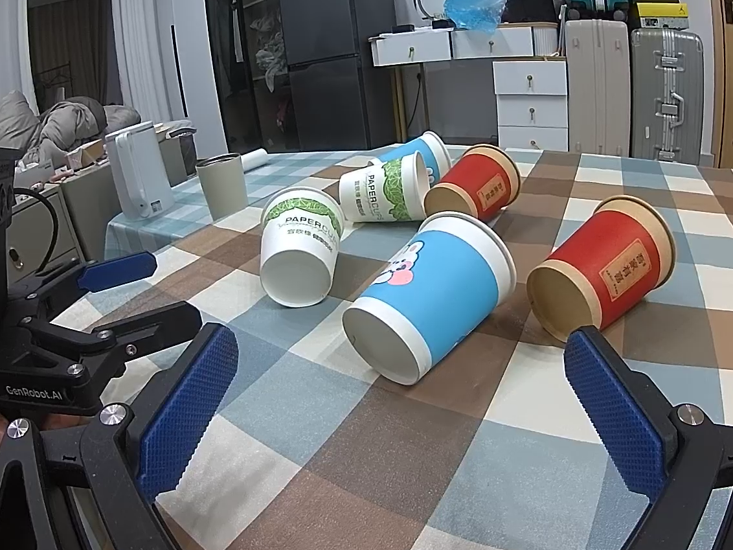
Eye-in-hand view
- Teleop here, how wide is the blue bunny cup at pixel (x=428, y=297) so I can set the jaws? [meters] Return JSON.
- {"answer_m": 0.062}
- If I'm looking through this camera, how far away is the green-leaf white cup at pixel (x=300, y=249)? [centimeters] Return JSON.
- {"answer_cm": 27.7}
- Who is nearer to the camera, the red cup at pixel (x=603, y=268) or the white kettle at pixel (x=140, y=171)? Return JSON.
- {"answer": "red cup"}
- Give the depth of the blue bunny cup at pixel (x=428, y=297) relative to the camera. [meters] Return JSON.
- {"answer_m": 0.206}
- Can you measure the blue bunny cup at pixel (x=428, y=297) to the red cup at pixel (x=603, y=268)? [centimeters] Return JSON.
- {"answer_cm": 10.2}
